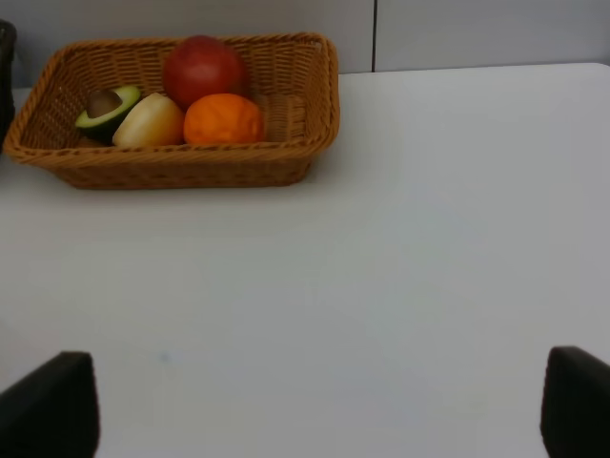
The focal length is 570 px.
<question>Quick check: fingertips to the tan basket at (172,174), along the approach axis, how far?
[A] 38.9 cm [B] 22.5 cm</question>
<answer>A</answer>
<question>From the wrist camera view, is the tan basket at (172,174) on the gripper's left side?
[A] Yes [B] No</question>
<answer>A</answer>
